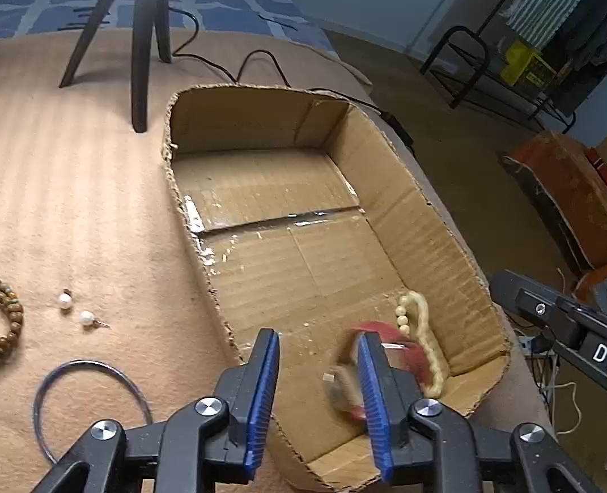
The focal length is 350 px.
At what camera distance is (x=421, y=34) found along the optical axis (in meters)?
1.718

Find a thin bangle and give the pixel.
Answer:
(91, 410)

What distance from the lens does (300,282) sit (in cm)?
24.1

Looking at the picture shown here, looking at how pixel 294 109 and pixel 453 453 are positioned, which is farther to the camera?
pixel 294 109

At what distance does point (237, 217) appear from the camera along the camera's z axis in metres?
0.247

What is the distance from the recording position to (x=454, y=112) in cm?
153.3

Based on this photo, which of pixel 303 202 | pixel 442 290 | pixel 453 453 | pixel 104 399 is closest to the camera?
pixel 453 453

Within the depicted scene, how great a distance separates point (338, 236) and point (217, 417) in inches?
8.59

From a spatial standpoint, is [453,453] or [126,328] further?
[126,328]

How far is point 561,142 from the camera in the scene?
3.811 feet

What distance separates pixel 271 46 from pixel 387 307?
410 millimetres

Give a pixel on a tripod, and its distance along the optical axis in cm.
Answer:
(142, 36), 23.4 cm

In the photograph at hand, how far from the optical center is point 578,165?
1104 mm

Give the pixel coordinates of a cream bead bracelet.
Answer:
[423, 342]

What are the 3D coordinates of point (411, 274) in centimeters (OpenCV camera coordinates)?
(8.7, 2.2, 27.1)

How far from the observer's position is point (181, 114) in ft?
0.758

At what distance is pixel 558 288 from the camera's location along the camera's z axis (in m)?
1.042

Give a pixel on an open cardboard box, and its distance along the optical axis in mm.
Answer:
(434, 229), 253 mm

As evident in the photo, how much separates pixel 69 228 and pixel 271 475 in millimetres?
202

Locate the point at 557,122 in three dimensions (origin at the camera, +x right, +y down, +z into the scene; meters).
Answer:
(2.127, -1.066, 2.237)

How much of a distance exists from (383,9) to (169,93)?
173.8cm
